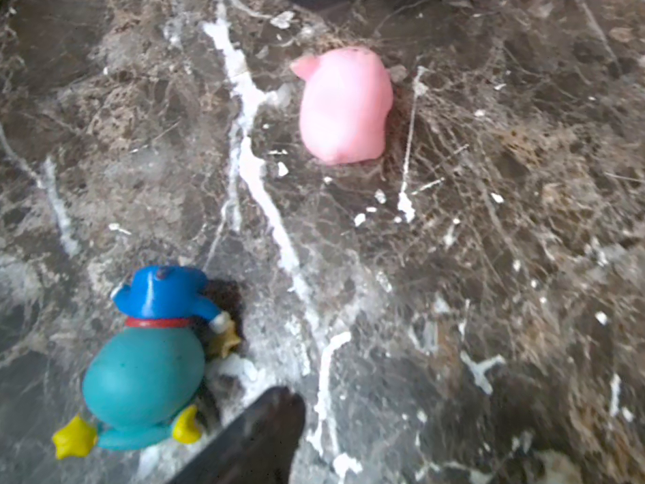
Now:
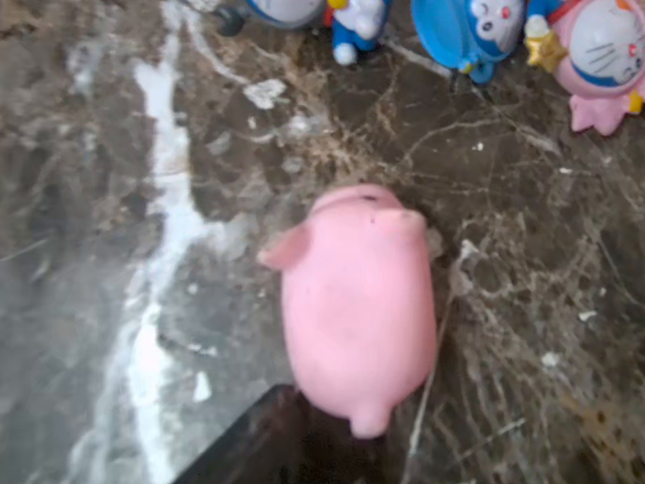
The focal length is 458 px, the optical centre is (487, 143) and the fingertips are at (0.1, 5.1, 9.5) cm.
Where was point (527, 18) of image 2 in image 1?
out of view
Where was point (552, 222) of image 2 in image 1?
[472, 44]
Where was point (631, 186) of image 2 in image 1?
[520, 13]
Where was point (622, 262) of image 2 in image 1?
[519, 54]
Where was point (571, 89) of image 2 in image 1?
out of view
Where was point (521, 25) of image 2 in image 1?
out of view
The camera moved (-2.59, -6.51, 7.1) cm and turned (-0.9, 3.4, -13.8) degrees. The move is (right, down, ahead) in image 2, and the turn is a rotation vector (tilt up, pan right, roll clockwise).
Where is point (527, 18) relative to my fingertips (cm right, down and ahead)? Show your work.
Match in image 1: out of view, so can't triangulate
Estimated depth ≈ 12.5 cm
Right of the camera ≈ 1.1 cm
Down from the camera ≈ -3.2 cm
Offset = (right, down, depth) - fingertips = (1.1, -3.2, 12.5) - (0.1, 5.1, 9.5) = (1.0, -8.3, 3.0) cm
Would the fingertips close on that exact spot? no
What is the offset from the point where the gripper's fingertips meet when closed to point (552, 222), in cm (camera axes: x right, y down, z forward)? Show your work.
Match in image 1: (472, 44)
Lens distortion: small, but non-square pixels can throw off triangulation
Estimated depth ≈ 12.6 cm
Right of the camera ≈ 1.8 cm
Down from the camera ≈ 2.0 cm
Offset = (right, down, depth) - fingertips = (1.8, 2.0, 12.6) - (0.1, 5.1, 9.5) = (1.7, -3.1, 3.1) cm
Would the fingertips close on that exact spot? no
